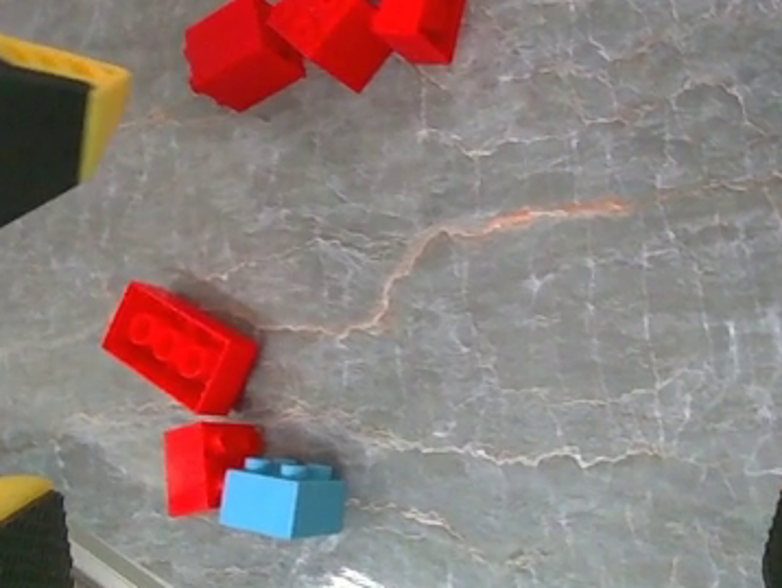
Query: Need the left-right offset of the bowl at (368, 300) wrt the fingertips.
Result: I can't answer that: there isn't a bowl in the photo.
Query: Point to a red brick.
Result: (180, 344)
